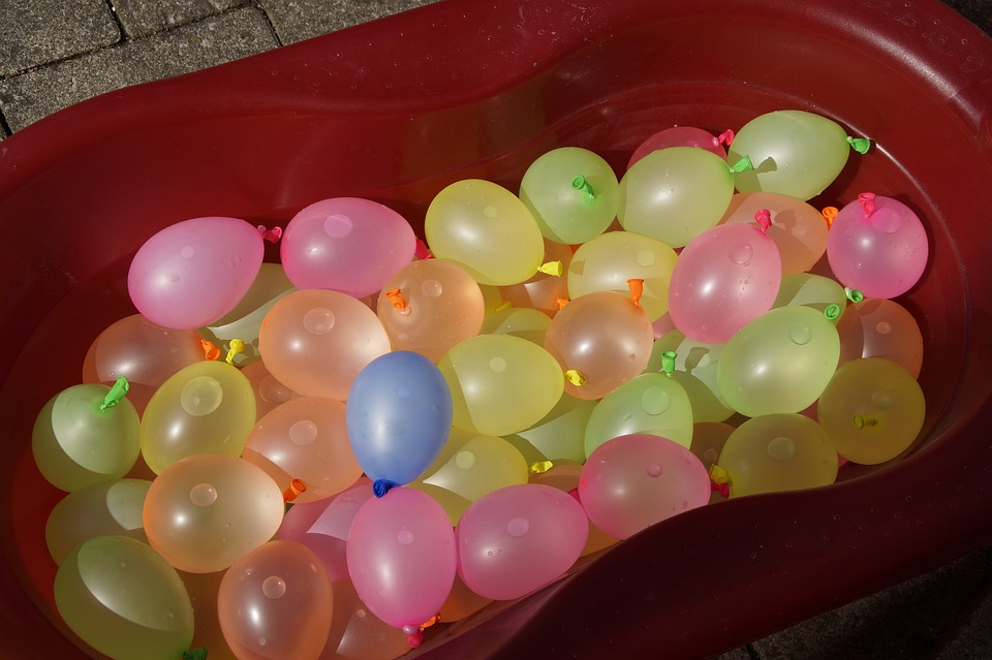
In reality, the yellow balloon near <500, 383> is 53 millimeters wide.
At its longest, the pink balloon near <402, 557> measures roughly 75 millimeters.
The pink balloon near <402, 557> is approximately 52 millimeters in width.
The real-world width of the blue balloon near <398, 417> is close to 54 millimeters.
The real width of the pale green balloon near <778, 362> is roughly 54 millimeters.
